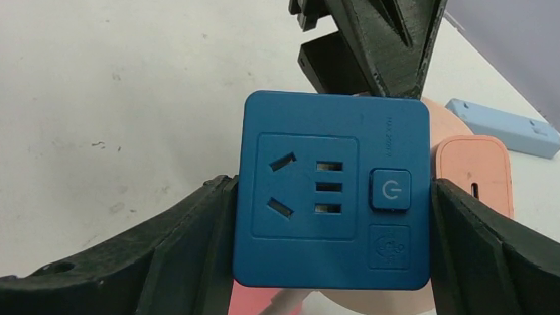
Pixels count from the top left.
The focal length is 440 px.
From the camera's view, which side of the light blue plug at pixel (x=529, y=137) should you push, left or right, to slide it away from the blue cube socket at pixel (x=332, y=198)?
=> Left.
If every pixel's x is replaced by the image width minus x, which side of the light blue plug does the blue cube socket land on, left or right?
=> Right.
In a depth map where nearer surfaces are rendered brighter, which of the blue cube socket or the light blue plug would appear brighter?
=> The blue cube socket.
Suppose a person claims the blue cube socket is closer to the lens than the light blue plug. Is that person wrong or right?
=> Right.
